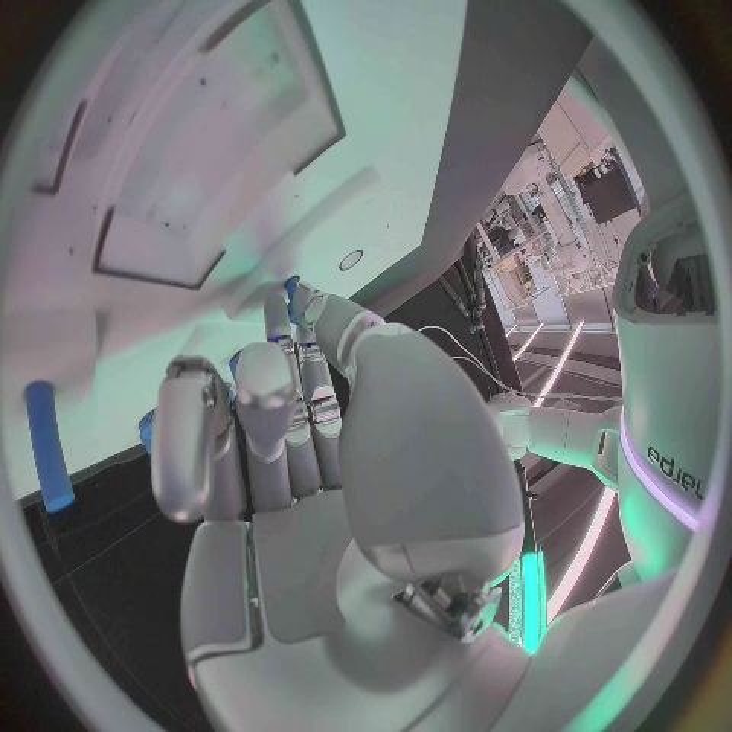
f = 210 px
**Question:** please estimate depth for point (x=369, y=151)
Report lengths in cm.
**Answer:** roughly 7.5 centimeters

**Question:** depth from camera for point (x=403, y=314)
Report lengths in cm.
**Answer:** roughly 63.8 centimeters

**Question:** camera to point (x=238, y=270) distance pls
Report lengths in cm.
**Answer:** roughly 8.9 centimeters

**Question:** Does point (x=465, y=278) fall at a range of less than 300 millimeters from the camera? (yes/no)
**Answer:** no

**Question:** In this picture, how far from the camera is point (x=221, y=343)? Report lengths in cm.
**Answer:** roughly 13.6 centimeters

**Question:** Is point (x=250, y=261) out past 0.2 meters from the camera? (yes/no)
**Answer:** no

